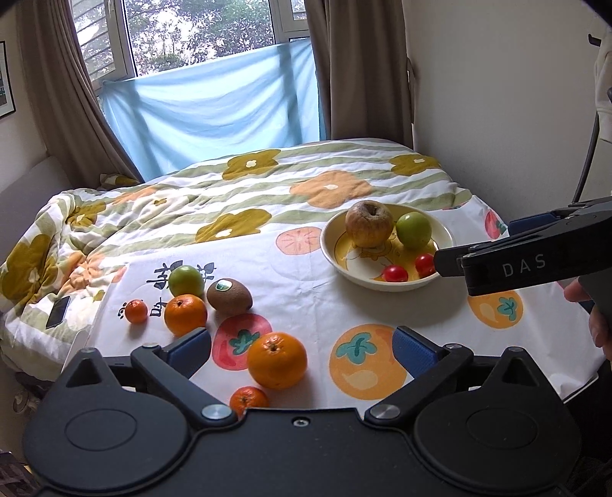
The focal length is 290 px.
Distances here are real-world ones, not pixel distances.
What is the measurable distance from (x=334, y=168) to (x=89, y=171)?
1549mm

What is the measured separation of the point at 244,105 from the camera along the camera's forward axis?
4.749 feet

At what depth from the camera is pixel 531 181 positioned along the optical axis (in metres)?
0.695

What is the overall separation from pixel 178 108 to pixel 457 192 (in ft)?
4.988

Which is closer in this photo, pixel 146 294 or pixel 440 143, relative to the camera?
pixel 146 294

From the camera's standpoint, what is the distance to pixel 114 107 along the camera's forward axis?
1266 millimetres

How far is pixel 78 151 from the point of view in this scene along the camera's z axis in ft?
4.182

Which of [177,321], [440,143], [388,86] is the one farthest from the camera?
[388,86]

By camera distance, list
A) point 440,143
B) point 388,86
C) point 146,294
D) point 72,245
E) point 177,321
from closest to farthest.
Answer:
point 177,321, point 146,294, point 72,245, point 440,143, point 388,86

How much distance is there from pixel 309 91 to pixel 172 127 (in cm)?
84.3

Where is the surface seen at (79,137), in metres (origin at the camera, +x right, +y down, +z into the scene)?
(-1.360, -0.788, 1.224)

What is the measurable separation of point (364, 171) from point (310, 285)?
822 millimetres

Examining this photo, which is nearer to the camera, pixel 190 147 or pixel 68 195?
pixel 68 195

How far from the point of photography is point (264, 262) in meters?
0.440

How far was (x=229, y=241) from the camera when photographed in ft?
1.660

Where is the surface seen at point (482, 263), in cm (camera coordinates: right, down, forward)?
(8.4, -0.1, 11.3)

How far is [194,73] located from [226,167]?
0.671 metres

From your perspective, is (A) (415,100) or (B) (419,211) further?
(A) (415,100)

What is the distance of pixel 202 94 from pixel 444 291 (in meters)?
1.623

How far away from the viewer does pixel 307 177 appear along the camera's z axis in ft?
3.559

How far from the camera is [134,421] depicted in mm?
51

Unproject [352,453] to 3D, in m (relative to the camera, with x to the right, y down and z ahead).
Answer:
(0.010, 0.038, 0.049)

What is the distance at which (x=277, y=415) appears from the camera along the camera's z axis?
0.061 metres
